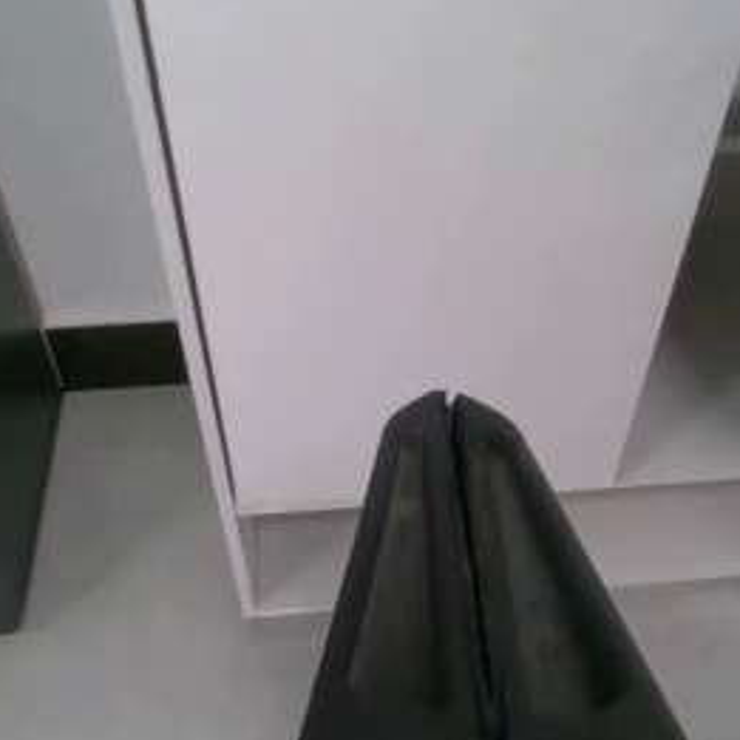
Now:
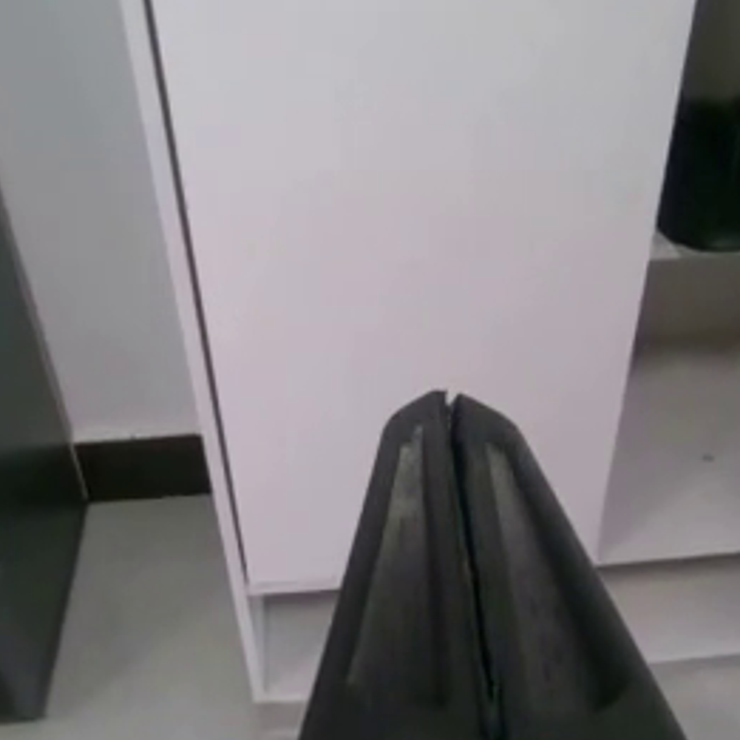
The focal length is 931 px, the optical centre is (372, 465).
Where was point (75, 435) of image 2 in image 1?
[46, 320]
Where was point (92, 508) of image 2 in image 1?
[68, 398]
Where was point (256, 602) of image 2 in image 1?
[246, 522]
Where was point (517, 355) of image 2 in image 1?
[550, 268]
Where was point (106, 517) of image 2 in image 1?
[84, 408]
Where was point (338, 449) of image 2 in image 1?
[342, 366]
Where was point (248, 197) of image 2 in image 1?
[243, 77]
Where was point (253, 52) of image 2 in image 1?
out of view
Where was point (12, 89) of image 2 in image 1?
out of view
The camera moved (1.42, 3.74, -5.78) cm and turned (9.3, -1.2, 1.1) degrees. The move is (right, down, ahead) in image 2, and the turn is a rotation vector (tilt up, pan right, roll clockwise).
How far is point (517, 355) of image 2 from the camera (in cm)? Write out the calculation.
Match in image 1: (550, 268)
Lens distortion: small
Corrected for the turn = (550, 268) rotated by (-9.3, 1.2, -1.1) degrees = (564, 418)
Disparity in y = 418 - 355 = 63 px
Pixels from centre = 418 - 465 = -47 px
Depth = (focal length * move down - pixels from centre * move ahead) / disparity = (931 * 3.74 - (-47) * (-5.78)) / 63 = (3481.94 - 271.66) / 63 = 3210.28 / 63 = 51.0 cm
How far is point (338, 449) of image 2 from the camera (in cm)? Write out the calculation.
Match in image 1: (342, 366)
Lens distortion: small
Corrected for the turn = (342, 366) rotated by (-9.3, 1.2, -1.1) degrees = (361, 518)
Disparity in y = 518 - 449 = 69 px
Pixels from centre = 518 - 465 = 53 px
Depth = (focal length * move down - pixels from centre * move ahead) / disparity = (931 * 3.74 - 53 * (-5.78)) / 69 = (3481.94 - (-306.34)) / 69 = 3788.28 / 69 = 54.9 cm
